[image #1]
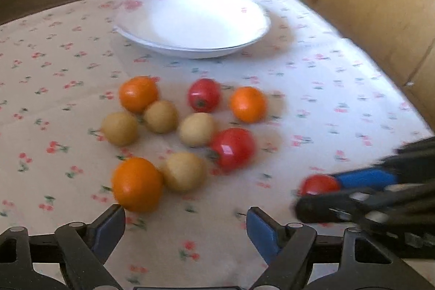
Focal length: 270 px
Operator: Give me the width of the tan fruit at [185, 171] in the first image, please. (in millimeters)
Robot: 31 mm
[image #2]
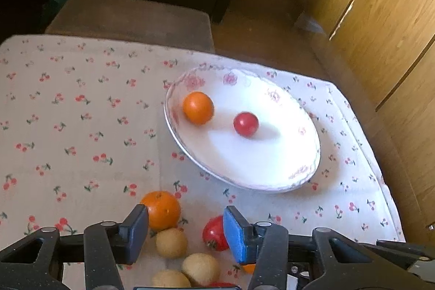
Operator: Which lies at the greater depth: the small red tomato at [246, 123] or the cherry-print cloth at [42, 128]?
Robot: the small red tomato
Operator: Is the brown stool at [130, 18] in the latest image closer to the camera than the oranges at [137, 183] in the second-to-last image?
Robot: no
